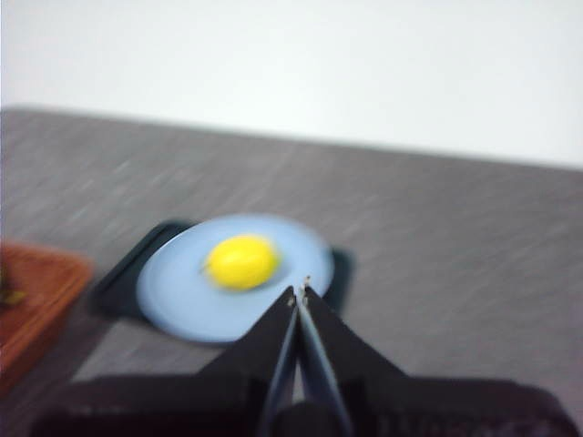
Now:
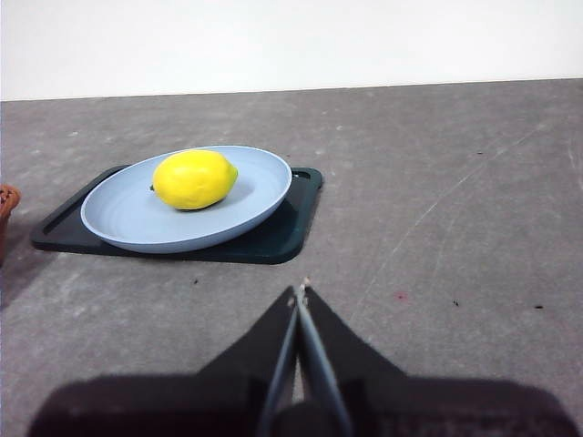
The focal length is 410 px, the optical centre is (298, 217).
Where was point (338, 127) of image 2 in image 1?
[372, 198]
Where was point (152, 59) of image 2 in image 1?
[199, 93]
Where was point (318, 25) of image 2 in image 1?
[363, 85]
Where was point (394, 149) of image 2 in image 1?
[425, 236]
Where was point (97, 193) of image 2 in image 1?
[153, 264]
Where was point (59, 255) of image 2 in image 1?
[116, 323]
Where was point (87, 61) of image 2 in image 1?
[137, 86]
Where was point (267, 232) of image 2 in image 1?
hidden
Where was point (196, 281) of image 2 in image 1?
hidden
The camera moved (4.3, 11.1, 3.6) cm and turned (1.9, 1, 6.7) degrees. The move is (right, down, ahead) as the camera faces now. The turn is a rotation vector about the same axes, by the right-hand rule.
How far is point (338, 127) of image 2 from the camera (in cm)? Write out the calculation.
In image 1: (372, 198)
Lens distortion: small
With the camera's turn undone = (372, 198) rotated by (-1.9, -1, -6.7) degrees = (363, 204)
Disparity in y = 204 - 127 = 77 px
Pixels from centre = 204 - 217 = -13 px
Depth = (focal length * move down - pixels from centre * move ahead) / disparity = (410 * 11.1 - (-13) * 3.6) / 77 = (4551 - (-46.8)) / 77 = 4597.8 / 77 = 59.7 cm
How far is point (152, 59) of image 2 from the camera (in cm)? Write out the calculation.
In image 1: (199, 93)
Lens distortion: small
With the camera's turn undone = (199, 93) rotated by (-1.9, -1, -6.7) degrees = (179, 120)
Disparity in y = 120 - 59 = 61 px
Pixels from centre = 120 - 217 = -97 px
Depth = (focal length * move down - pixels from centre * move ahead) / disparity = (410 * 11.1 - (-97) * 3.6) / 61 = (4551 - (-349.2)) / 61 = 4900.2 / 61 = 80.3 cm
